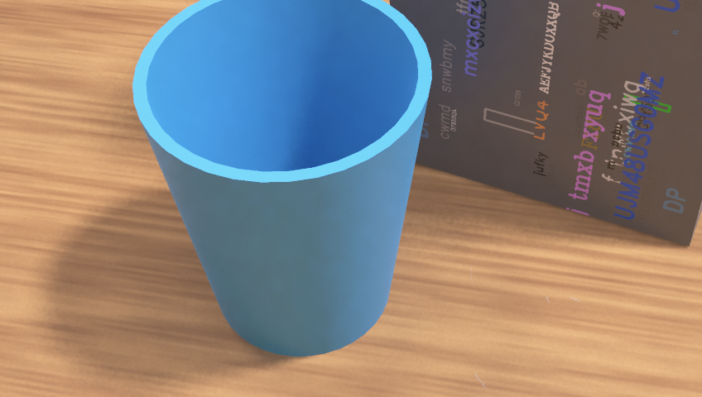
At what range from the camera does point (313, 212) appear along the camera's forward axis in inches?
10.07

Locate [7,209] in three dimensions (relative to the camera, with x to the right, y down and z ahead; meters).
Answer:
(-0.099, 0.003, 0.347)

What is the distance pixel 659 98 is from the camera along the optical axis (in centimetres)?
29.6

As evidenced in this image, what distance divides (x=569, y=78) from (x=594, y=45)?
13mm

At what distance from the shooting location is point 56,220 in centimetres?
34.3

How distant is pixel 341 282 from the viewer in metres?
0.283

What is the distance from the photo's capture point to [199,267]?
1.083 ft

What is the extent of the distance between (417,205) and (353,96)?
0.052 m

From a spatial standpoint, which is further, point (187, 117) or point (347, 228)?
point (187, 117)

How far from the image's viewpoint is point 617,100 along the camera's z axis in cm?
30.2

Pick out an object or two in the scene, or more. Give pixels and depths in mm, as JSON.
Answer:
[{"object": "cup", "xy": [288, 114], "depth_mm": 312}]

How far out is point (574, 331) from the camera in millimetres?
312

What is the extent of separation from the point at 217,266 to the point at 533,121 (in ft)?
0.311

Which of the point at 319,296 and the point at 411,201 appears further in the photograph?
the point at 411,201

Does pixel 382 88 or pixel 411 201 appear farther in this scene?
pixel 411 201

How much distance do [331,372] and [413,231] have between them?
51 mm

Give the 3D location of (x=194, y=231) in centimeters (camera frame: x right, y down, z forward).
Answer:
(-3.6, 0.8, 27.9)

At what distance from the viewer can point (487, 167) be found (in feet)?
1.117
